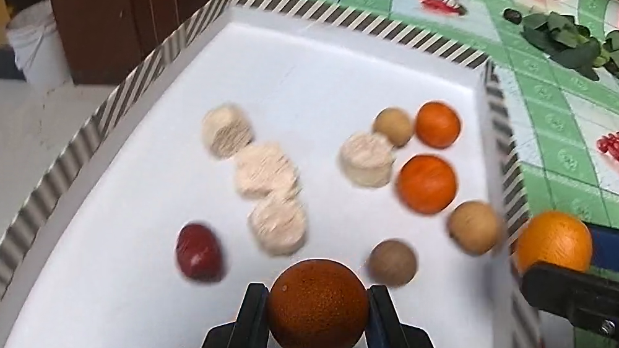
Query: Which image direction, left or right, takes a centred tool toward the red fruit located at <198, 252>?
Result: left
Query: If the red fruit located at <198, 252> must leave the photo by the nearest side, which way does it travel, right or left?
Result: left
Query: If a crop mistakenly cut the part of the white bucket located at <36, 44> out of the photo, which half was removed, right or left?
Result: left
